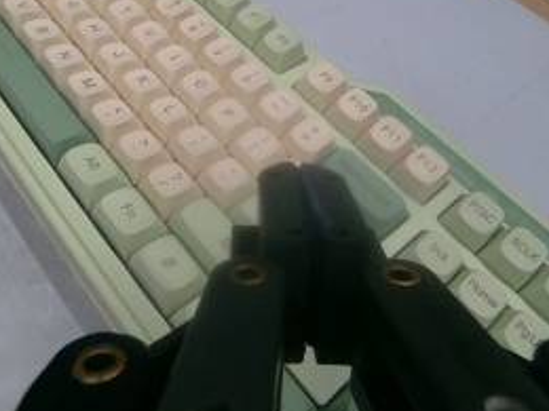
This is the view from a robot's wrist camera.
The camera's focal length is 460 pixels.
### How far off is the keyboard at (131, 74) from the point at (214, 62)? (Unit: cm)
4 centimeters

### Where along the depth axis is the keyboard at (131, 74), counting from the camera? (Unit: cm)
18 centimeters

### Estimate the camera's range to the point at (203, 260). (Unit: cm)
15 centimeters

### how far away is the point at (360, 142) from the camera in this shot
(Unit: cm)
19 centimeters

### Tell me the distance between the camera and the point at (214, 62). (Unit: cm)
19 centimeters

### Please verify whether the lens is less than 7 centimeters from the point at (245, 182). True or false?
False

### What's the range from the camera to the point at (47, 45)? (Unit: cm)
19 centimeters

